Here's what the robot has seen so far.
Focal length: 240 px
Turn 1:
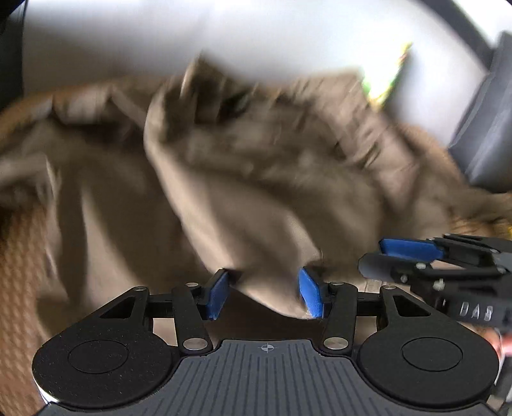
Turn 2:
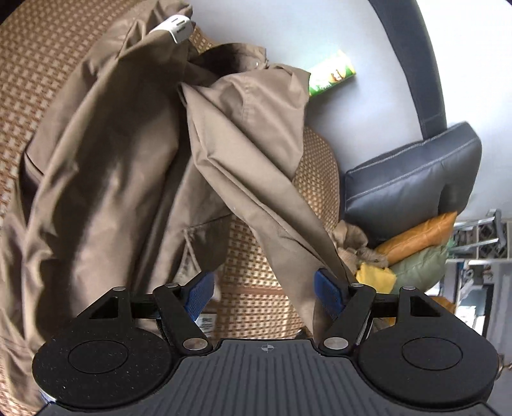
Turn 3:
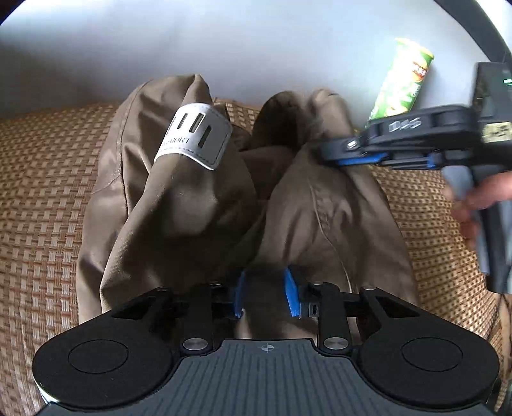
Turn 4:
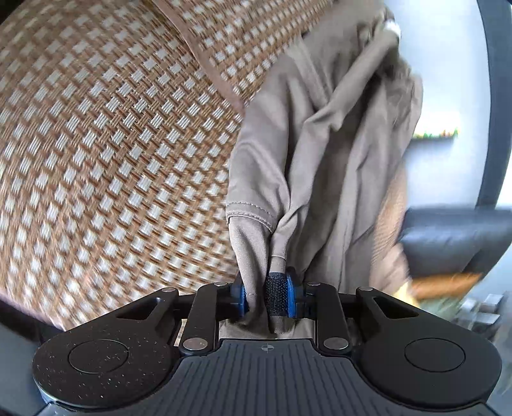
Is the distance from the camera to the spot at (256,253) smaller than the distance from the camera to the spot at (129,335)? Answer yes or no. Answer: No.
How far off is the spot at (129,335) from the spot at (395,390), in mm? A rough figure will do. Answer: Roughly 73 mm.
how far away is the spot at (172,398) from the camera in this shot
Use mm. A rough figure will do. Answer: About 38 mm from the camera.
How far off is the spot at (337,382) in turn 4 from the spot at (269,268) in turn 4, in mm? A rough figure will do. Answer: About 85 mm.
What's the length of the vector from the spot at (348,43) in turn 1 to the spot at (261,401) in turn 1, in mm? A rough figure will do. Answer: Best guess: 617 mm.
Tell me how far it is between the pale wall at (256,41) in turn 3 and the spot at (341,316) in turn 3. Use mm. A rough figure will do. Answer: Straight line: 368 mm.
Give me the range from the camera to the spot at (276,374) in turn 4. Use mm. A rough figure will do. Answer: 48 mm from the camera.
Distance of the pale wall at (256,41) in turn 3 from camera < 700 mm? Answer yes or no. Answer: Yes.
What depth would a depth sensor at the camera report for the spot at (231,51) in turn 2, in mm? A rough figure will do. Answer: Looks like 311 mm.
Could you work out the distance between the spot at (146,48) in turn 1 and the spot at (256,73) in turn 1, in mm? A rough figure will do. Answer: Looks like 249 mm.
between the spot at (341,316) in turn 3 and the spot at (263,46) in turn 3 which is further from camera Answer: The spot at (263,46) in turn 3 is the farther one.
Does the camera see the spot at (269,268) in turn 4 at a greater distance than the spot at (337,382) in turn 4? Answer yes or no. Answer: Yes.
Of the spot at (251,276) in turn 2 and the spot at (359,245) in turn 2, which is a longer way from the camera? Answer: The spot at (359,245) in turn 2 is the more distant one.
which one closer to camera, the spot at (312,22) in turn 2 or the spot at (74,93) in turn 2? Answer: The spot at (74,93) in turn 2, it seems.
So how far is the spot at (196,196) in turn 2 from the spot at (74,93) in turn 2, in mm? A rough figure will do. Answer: Approximately 198 mm.
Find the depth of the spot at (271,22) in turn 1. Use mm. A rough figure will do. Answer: Depth: 362 mm.
